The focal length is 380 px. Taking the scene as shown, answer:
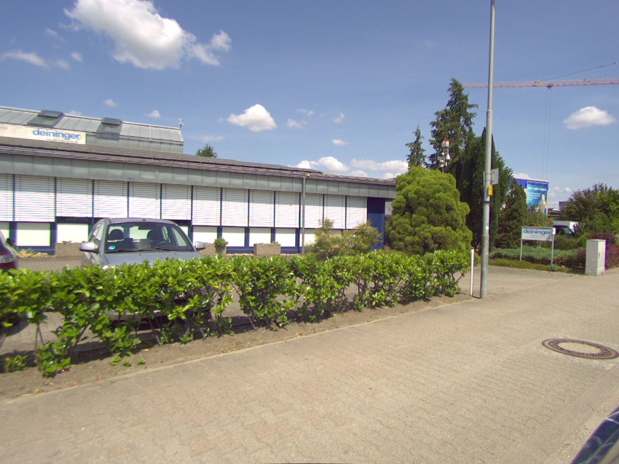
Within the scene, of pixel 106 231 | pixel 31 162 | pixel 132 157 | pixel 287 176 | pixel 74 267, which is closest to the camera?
pixel 74 267

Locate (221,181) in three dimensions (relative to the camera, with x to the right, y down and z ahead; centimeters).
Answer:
(-341, -190, 1480)

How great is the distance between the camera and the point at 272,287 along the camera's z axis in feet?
28.0

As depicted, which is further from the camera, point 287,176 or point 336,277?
point 287,176

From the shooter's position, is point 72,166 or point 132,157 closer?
point 72,166

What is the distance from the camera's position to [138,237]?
7812 mm

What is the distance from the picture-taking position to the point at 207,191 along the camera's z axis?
1496 cm

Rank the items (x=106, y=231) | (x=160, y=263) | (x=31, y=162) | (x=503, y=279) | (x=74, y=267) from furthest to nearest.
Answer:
1. (x=31, y=162)
2. (x=503, y=279)
3. (x=106, y=231)
4. (x=160, y=263)
5. (x=74, y=267)

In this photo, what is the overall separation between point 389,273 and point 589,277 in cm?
809

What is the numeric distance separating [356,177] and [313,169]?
1957 mm

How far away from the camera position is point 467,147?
682 inches

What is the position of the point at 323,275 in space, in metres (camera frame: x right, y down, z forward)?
(0.21, 0.62, 5.63)

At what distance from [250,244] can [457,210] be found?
8203 millimetres

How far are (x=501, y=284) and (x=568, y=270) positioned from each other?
4594 millimetres

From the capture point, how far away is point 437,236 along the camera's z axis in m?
14.3

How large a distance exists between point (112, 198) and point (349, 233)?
8.73m

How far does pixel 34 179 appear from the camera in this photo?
12.7m

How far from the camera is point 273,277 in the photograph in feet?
16.9

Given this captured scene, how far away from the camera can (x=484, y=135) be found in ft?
53.5

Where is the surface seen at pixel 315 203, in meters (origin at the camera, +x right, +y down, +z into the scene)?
(0.29, -1.21, 16.83)

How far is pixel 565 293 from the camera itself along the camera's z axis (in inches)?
330

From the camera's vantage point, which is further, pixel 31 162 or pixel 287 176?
pixel 287 176

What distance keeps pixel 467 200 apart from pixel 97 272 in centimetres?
1619
